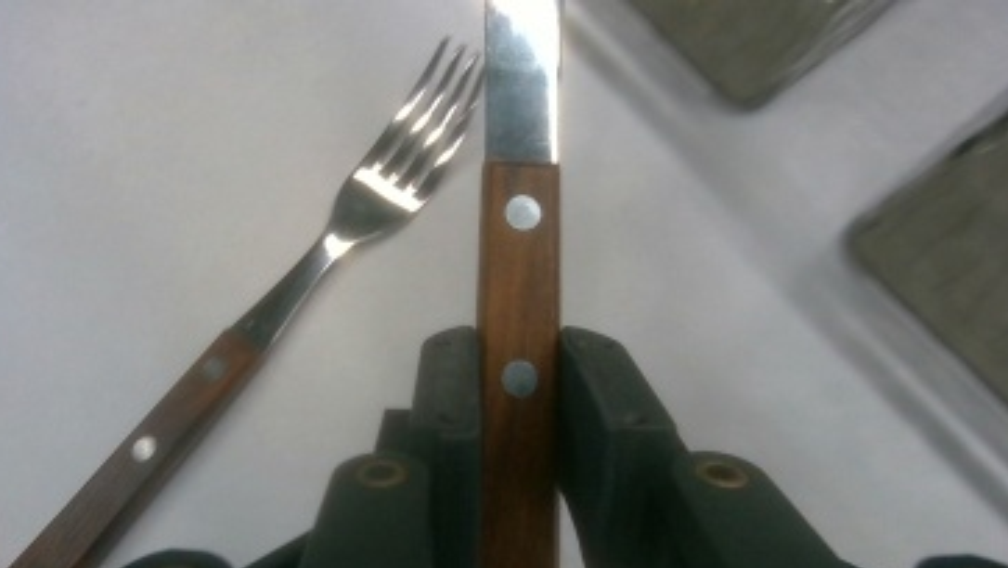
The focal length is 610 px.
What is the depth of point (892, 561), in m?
0.16
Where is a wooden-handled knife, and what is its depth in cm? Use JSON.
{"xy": [519, 293], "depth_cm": 8.7}
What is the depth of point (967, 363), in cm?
16.5
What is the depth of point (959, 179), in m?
0.14
